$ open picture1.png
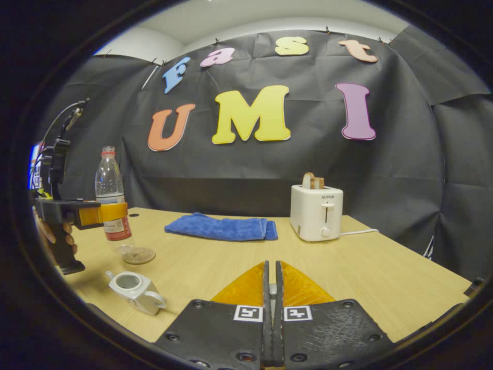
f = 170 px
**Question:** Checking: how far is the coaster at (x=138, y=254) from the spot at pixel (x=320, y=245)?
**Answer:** 49.4 cm

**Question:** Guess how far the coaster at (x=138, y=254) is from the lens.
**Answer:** 33.5 cm

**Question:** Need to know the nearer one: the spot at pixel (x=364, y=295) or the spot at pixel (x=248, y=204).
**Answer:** The spot at pixel (x=364, y=295)

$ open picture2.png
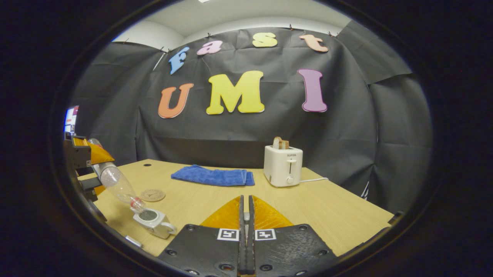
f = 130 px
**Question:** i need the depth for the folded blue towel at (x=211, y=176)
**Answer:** 55.8 cm

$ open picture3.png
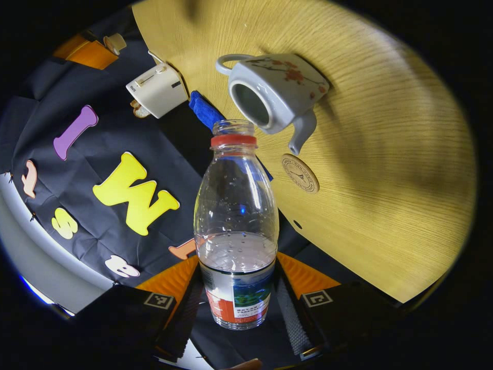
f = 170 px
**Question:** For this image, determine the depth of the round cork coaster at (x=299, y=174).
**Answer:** 37.9 cm

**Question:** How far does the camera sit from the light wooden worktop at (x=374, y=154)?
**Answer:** 15.7 cm

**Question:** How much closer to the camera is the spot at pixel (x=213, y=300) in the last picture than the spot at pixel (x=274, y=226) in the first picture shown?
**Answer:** 44.8 cm

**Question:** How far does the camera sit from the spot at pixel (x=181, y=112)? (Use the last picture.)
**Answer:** 52.2 cm

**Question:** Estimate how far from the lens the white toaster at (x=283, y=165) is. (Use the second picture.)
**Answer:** 44.8 cm

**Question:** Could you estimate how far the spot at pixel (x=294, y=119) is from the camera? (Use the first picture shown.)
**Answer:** 65.2 cm

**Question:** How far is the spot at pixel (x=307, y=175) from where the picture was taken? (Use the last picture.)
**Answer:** 35.7 cm

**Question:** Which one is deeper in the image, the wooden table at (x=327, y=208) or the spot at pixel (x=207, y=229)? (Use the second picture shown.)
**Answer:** The wooden table at (x=327, y=208)

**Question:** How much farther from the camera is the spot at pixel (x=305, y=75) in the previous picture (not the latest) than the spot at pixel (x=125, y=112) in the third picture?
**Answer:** 11.3 cm

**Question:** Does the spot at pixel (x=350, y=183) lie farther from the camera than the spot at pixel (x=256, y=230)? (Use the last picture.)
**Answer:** Yes

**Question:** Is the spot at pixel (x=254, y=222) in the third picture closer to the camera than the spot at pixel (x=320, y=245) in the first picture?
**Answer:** Yes

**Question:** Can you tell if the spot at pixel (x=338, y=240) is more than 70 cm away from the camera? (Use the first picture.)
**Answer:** No

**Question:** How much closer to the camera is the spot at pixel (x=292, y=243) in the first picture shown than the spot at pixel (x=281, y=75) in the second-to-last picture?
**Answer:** 19.1 cm

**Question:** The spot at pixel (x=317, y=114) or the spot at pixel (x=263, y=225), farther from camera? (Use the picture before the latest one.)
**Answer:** The spot at pixel (x=317, y=114)

